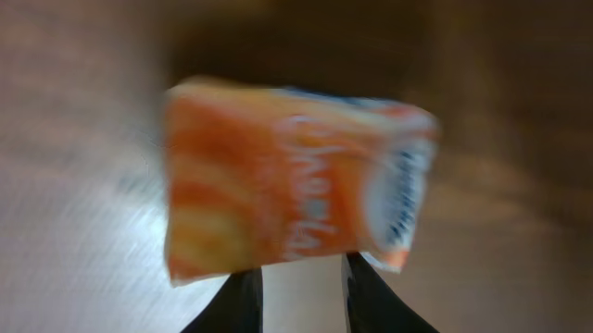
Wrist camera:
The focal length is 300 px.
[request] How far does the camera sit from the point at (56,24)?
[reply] 8.2 cm
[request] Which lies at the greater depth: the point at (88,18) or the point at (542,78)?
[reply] The point at (542,78)
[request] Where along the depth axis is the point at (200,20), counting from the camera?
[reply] 8.9 cm
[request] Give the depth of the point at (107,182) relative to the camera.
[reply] 9.7 cm
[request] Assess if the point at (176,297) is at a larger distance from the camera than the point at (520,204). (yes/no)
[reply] No
